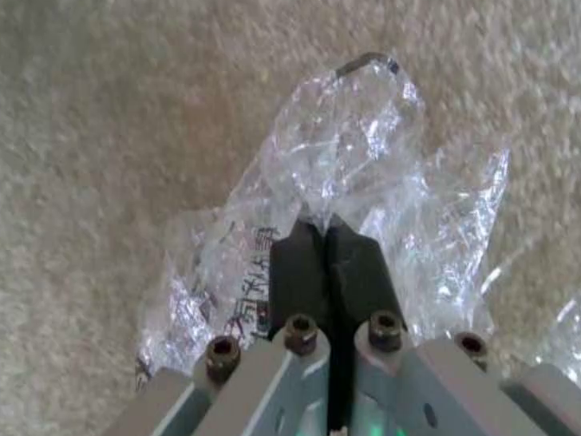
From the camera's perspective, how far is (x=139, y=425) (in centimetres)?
6.8

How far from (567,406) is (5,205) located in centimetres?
19.5

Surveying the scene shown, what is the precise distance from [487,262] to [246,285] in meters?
0.085

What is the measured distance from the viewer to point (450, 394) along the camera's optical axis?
0.230ft

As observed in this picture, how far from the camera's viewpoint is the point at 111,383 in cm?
14.7

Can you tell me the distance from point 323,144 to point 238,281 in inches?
1.91

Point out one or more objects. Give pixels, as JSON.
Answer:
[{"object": "clear plastic scrap", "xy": [345, 182]}]

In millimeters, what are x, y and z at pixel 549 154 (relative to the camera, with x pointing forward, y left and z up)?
(141, -93, 17)

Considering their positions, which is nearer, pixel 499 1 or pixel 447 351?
pixel 447 351

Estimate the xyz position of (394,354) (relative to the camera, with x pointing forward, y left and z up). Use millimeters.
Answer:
(89, -24, -24)

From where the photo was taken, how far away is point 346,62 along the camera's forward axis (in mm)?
155

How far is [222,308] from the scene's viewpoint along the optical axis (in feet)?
0.441

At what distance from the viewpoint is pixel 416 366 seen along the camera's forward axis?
79 mm

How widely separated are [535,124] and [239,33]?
11.5 cm

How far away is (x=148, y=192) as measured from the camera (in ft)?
0.508

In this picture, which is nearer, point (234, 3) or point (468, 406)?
point (468, 406)

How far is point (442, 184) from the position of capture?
0.469ft
